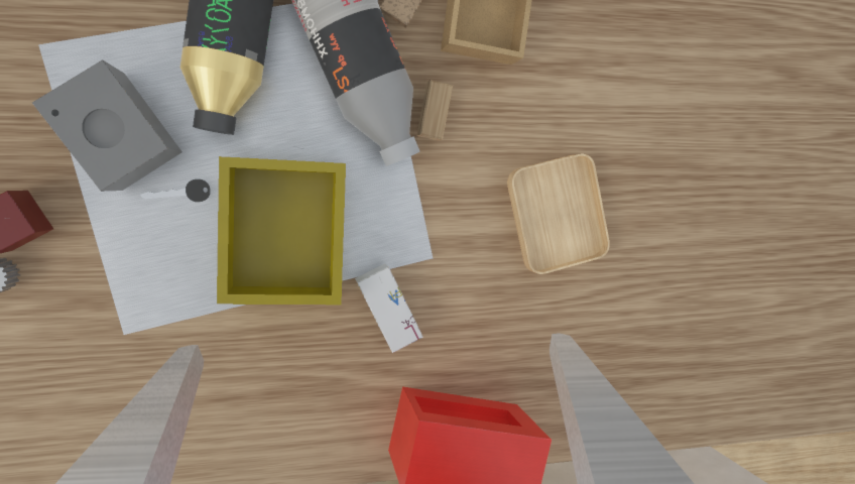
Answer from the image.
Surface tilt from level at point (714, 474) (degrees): 90 deg
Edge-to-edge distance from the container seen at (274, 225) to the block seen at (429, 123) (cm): 6.9 centimeters
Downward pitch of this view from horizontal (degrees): 77 deg
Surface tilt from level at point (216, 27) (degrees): 7 deg
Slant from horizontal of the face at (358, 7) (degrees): 19 deg
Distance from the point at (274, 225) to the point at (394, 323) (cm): 12.8 centimeters
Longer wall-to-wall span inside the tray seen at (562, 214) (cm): 9.4 centimeters
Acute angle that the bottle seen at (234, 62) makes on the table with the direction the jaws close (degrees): 79 deg
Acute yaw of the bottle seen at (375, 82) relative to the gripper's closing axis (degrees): 68 deg
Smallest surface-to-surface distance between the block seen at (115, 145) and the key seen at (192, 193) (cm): 1.0 centimeters
